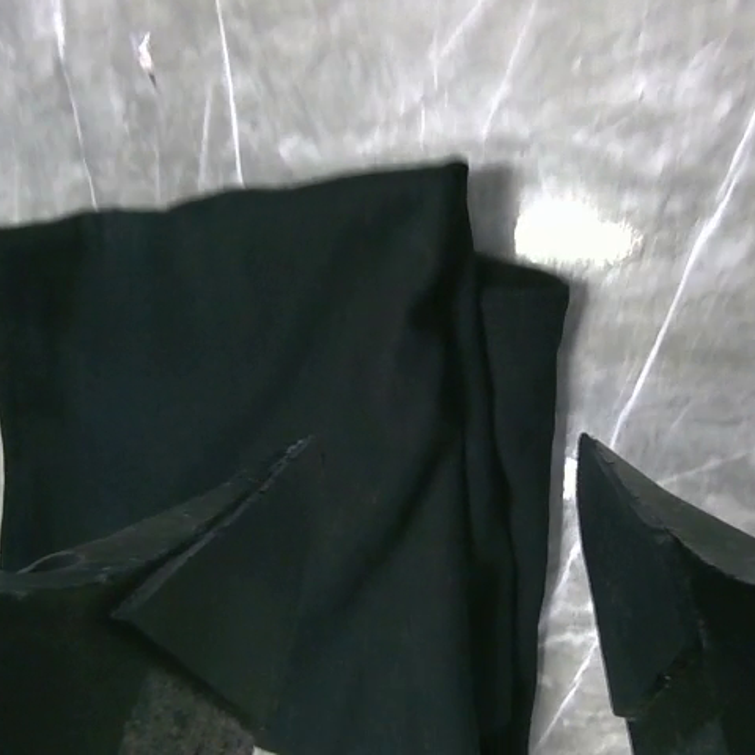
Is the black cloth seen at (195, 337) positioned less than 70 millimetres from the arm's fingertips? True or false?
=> False.
